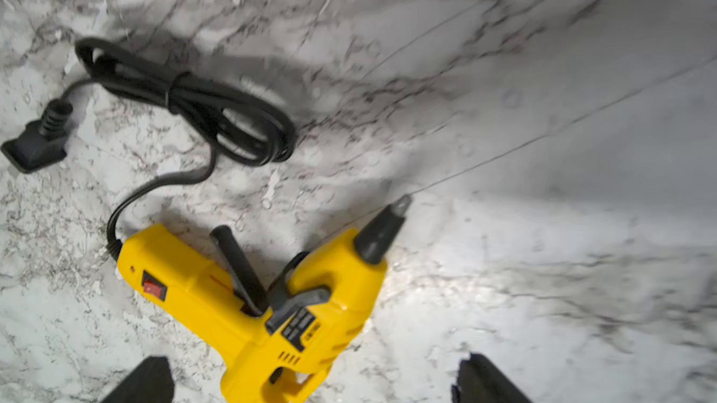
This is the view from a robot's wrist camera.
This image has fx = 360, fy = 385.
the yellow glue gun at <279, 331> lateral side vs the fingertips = Left.
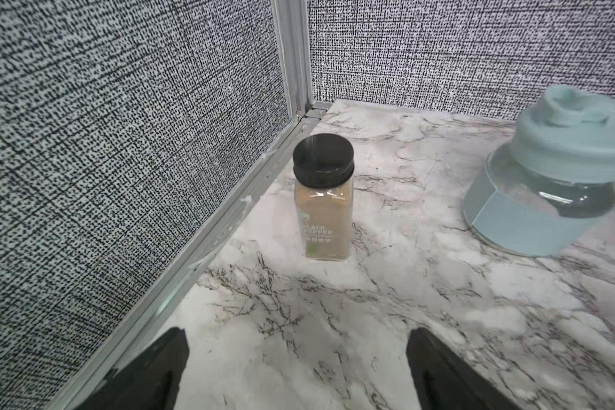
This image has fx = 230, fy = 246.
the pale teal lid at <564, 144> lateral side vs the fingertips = Right.
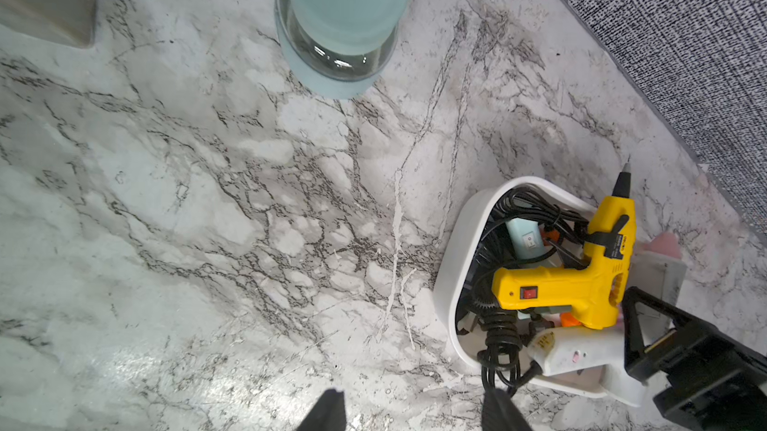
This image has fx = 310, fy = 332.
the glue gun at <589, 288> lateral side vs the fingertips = Right.
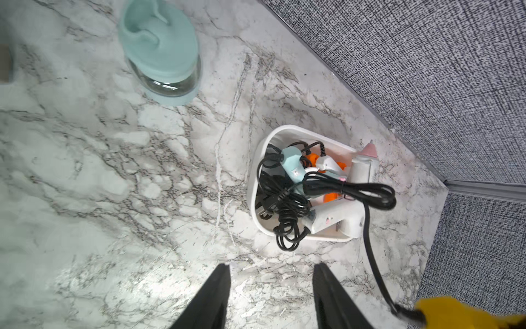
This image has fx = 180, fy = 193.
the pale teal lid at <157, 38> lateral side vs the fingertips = Left.
